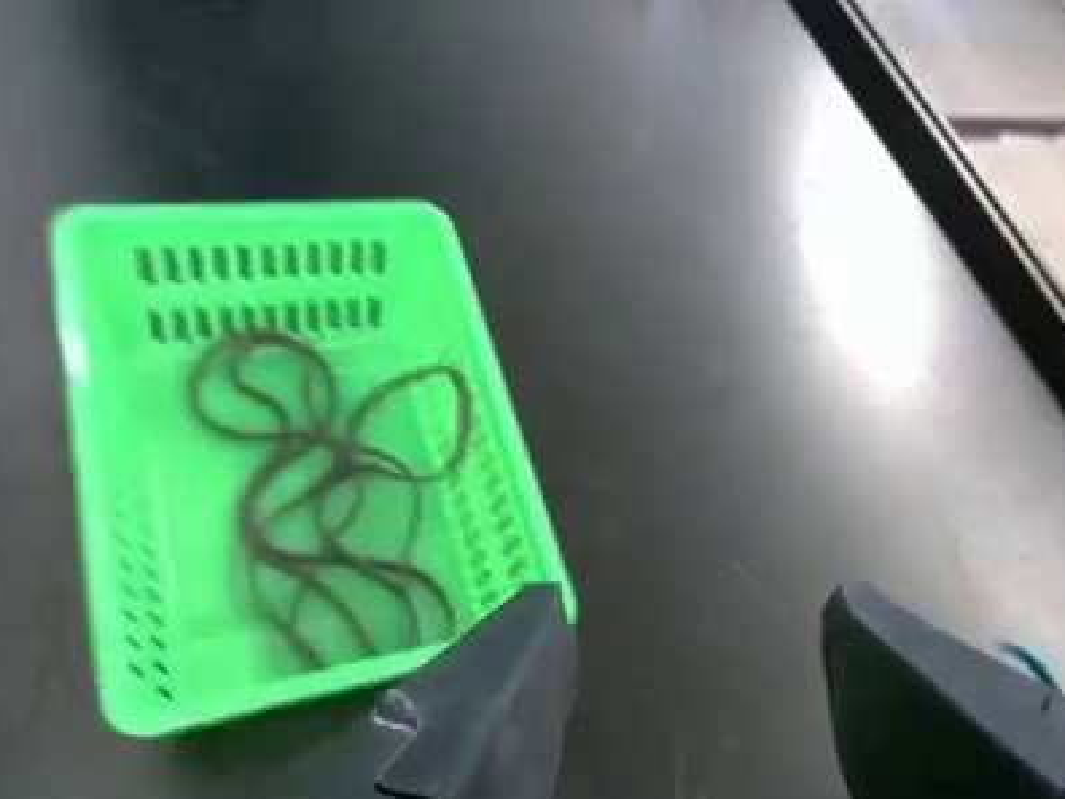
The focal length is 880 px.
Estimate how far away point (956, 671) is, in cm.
7.9
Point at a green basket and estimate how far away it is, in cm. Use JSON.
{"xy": [342, 273], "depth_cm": 29.2}
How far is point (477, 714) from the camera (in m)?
0.070
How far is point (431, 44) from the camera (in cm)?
41.0
